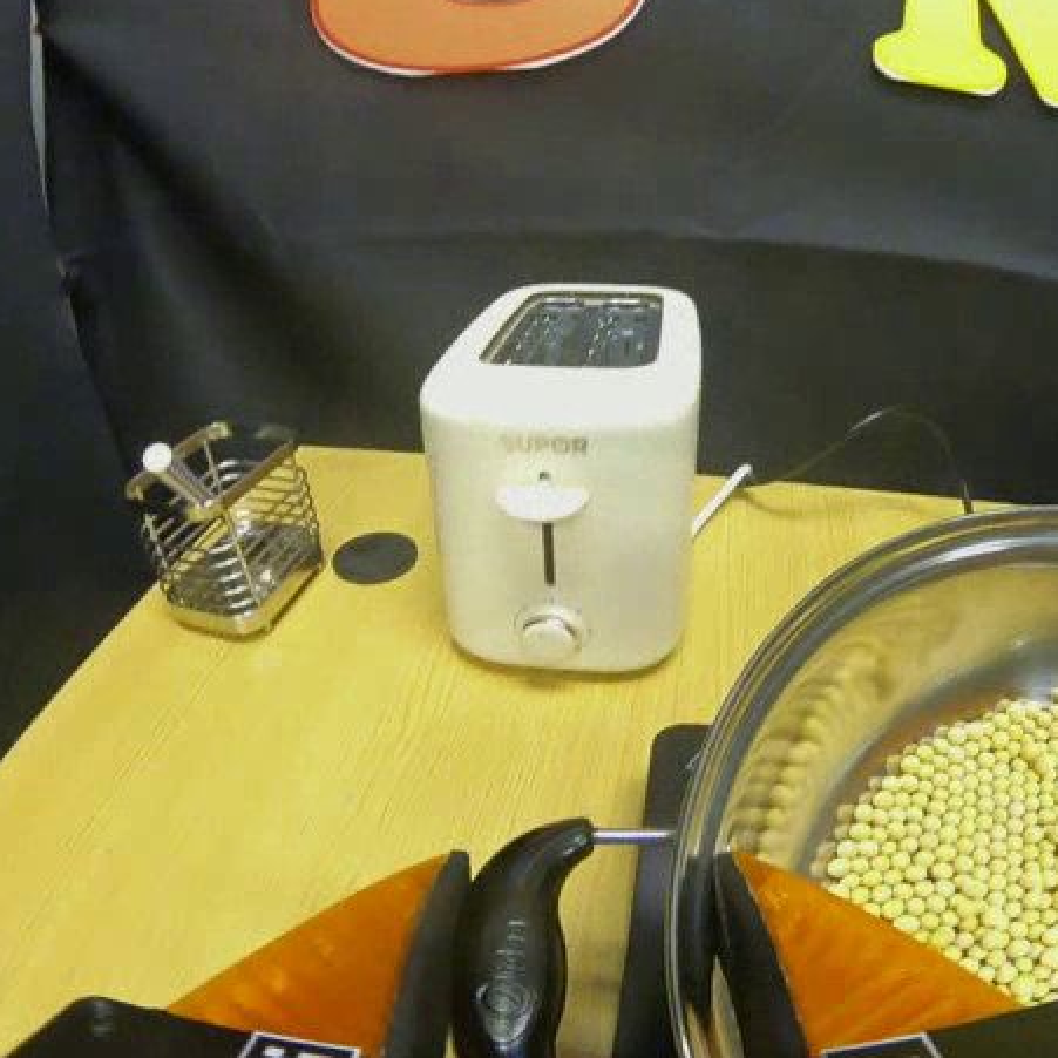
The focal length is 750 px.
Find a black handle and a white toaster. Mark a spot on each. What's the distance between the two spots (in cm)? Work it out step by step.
Black handle: at (519, 977), depth ≈ 9.9 cm
White toaster: at (559, 465), depth ≈ 29.5 cm
Offset in the image plane ≈ 11.2 cm
Depth offset = 29.5 - 9.9 = 19.6 cm
Distance = sqrt(offset in the image plane^2 + depth offset^2) = sqrt(11.2^2 + 19.6^2) = 22.6 cm
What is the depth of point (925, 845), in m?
0.19
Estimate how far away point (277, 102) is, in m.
0.45
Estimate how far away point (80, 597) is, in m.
0.57
